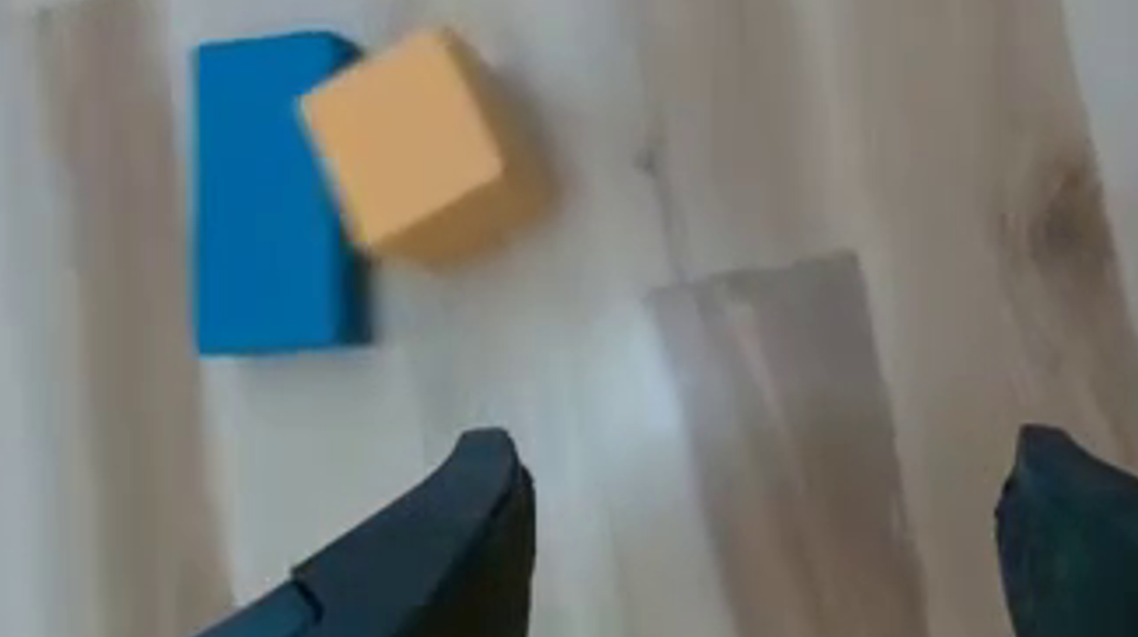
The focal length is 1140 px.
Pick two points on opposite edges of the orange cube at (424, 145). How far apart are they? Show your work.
Physical size ≈ 4.2 cm
Endpoints: (378, 53), (480, 257)
Apparent size = sqrt((480 - 378)^2 + (257 - 53)^2) = 228 px
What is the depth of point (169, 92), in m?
0.23
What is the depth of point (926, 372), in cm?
19.9
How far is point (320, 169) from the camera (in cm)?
21.1
